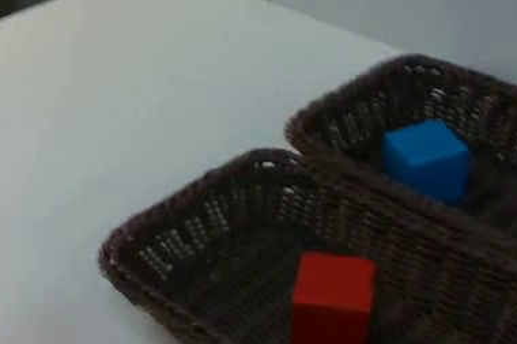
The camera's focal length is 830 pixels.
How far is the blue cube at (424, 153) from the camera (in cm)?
64.8
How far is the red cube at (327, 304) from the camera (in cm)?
51.9
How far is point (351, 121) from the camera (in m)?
0.73
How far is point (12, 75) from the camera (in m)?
0.92
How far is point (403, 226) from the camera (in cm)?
59.0
